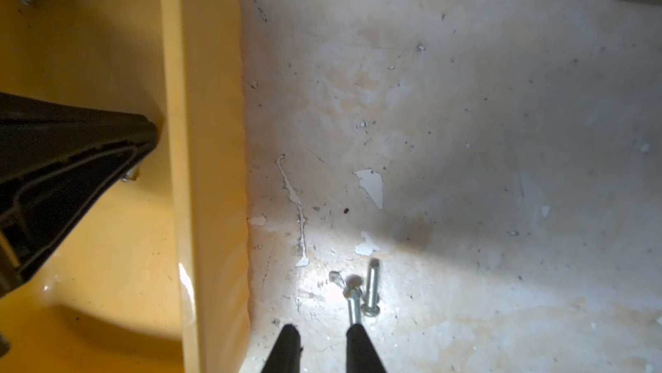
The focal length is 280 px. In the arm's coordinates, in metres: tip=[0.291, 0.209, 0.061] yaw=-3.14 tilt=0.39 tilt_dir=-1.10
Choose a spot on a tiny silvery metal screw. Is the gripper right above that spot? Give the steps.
Tiny silvery metal screw: pixel (369, 307)
Going straight down, the gripper lands at: (333, 277)
Error right in the image ≈ 0.019 m
Error up in the image ≈ -0.014 m
Image right, in the arm's axes = (cos(yaw), sin(yaw)) = (cos(-3.14), sin(-3.14)) = (-1.000, -0.002)
Image up, in the arm's axes = (-sin(yaw), cos(yaw)) = (0.002, -1.000)
Move = error right × image right + error up × image up = 0.019 × (-1.000, -0.002) + (-0.014) × (0.002, -1.000) = (-0.019, 0.014) m
Target = tip + move = (0.291, 0.209) + (-0.019, 0.014) = (0.272, 0.223) m
Distance to move = √((-0.019)² + 0.014²) = 0.024 m
Lined up (within 0.02 m)? 0.024 ≥ 0.02, so no
